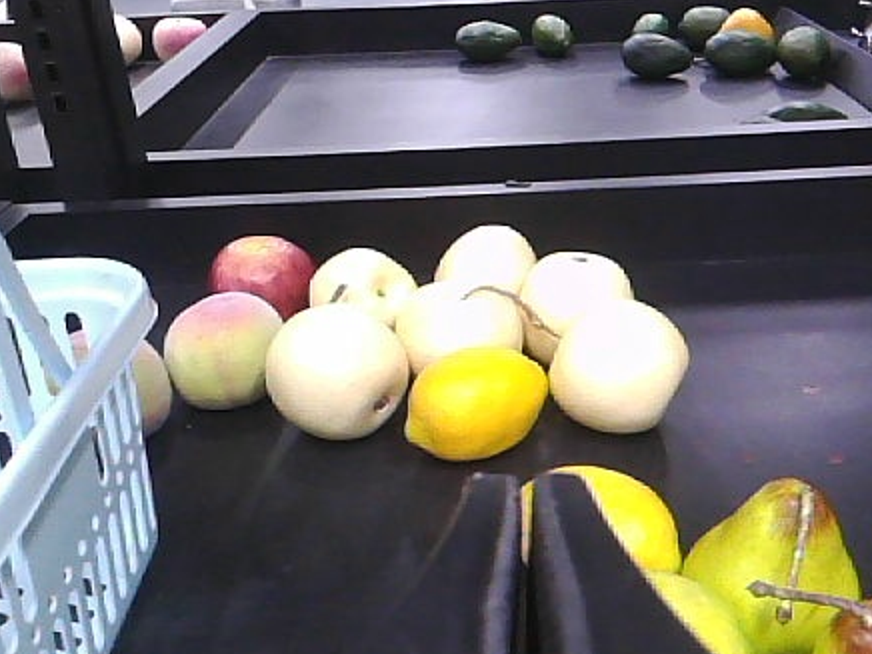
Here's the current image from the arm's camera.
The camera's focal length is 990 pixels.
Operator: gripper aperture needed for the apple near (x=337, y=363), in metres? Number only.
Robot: 0.085
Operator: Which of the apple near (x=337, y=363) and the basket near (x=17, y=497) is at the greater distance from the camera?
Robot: apple
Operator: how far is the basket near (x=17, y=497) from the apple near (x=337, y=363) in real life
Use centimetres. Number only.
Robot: 26.4
